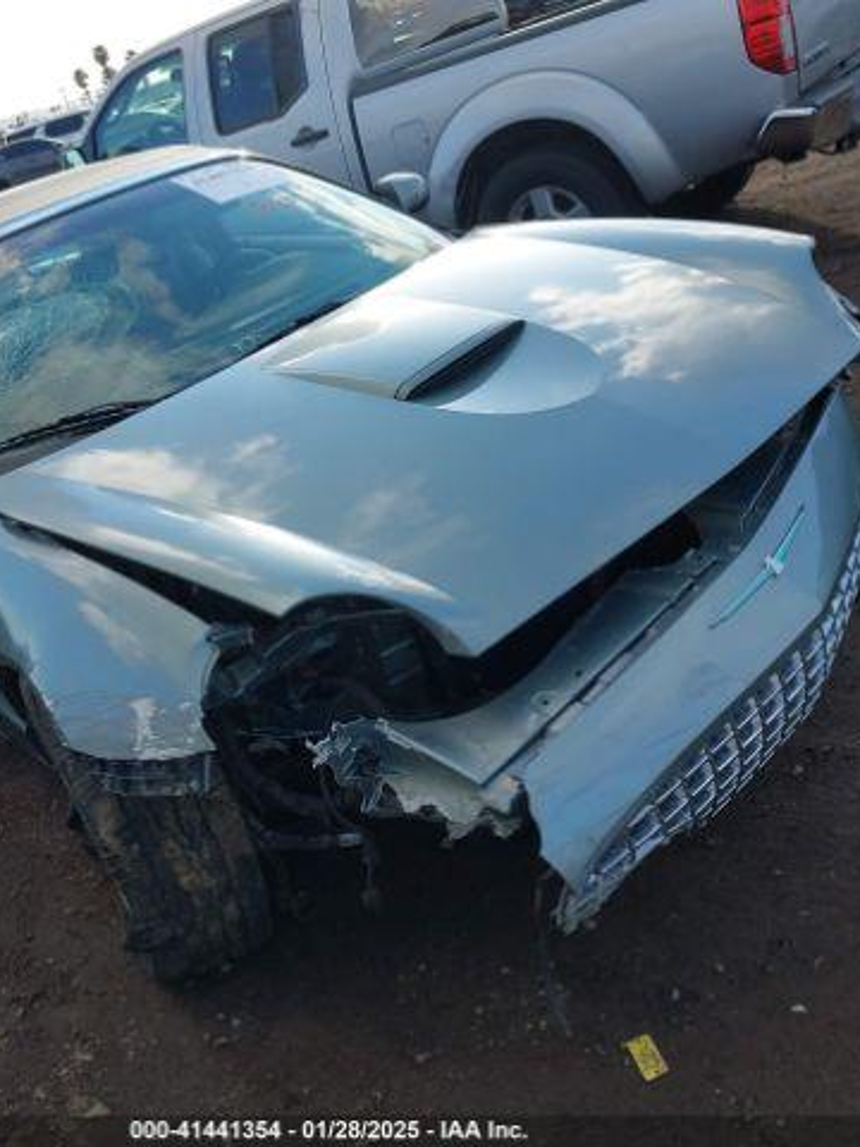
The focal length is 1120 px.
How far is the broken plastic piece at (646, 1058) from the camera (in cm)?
207.4
